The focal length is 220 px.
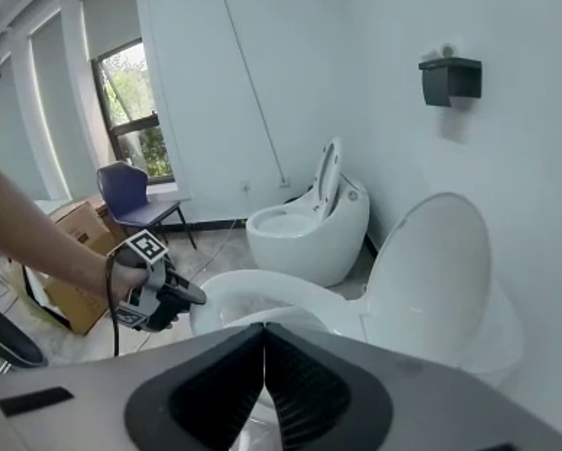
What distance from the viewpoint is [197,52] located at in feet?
4.427

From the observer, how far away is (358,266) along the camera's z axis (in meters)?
1.425

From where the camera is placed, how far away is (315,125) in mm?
1596

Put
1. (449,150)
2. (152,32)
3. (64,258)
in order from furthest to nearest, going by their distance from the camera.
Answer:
(152,32) > (449,150) > (64,258)

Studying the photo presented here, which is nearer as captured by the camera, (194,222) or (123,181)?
(123,181)

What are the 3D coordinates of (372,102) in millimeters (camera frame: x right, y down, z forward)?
(556, -732, 1166)

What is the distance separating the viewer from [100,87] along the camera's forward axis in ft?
5.367

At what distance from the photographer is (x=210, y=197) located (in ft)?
6.316

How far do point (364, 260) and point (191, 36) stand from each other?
2.095m

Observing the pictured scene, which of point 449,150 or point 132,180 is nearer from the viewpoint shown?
point 449,150

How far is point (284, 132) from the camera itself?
5.363ft

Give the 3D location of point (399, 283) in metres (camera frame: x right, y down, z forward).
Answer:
(0.290, 0.142, 0.499)

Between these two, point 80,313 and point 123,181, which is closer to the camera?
point 80,313

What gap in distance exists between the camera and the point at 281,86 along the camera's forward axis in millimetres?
1471

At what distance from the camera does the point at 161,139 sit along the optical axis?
1.984 metres

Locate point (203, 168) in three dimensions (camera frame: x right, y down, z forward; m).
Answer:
(-0.668, -0.491, 1.798)

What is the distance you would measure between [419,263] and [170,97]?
1962 mm

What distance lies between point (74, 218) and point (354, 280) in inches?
69.53

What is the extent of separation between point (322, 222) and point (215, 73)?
139.5 centimetres

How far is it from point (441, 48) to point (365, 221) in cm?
79.7

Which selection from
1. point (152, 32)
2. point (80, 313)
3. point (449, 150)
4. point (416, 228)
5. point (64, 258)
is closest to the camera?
point (64, 258)

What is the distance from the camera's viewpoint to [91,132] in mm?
1658

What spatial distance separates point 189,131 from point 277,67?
0.864 m
